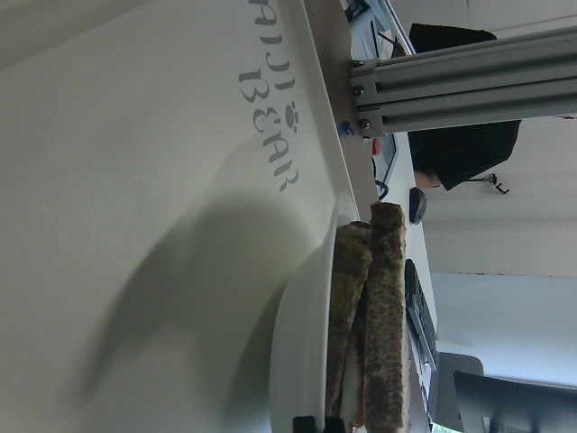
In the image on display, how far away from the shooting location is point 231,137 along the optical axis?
0.216 metres

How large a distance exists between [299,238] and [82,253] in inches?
6.62

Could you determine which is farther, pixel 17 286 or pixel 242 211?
pixel 242 211

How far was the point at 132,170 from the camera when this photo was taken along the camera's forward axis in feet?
0.516

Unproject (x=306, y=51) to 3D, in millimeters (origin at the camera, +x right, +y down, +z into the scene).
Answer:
(12, -115, 288)

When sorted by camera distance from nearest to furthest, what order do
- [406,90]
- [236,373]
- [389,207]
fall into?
[389,207]
[236,373]
[406,90]

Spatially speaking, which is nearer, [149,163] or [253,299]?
[149,163]

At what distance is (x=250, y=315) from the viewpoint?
22.9cm

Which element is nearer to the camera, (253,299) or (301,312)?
(301,312)

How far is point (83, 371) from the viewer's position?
136 millimetres

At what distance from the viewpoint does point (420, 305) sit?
3.732ft

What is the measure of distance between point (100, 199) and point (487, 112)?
12.91 inches

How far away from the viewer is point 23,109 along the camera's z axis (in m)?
0.121

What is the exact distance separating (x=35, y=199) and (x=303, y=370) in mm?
108

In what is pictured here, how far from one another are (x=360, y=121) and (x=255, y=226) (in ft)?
0.704

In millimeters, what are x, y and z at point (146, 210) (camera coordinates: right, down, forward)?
(-55, -3, 163)

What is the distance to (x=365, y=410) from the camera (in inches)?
6.04

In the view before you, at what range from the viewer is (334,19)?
1.163 ft

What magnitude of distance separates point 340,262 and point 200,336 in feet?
0.237

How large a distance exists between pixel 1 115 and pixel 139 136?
0.051 meters

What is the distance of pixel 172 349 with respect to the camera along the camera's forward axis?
6.87 inches

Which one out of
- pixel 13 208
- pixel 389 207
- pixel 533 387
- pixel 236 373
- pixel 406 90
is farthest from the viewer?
pixel 533 387

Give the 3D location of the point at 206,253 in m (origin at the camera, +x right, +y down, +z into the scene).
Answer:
(-0.038, 0.016, 0.196)
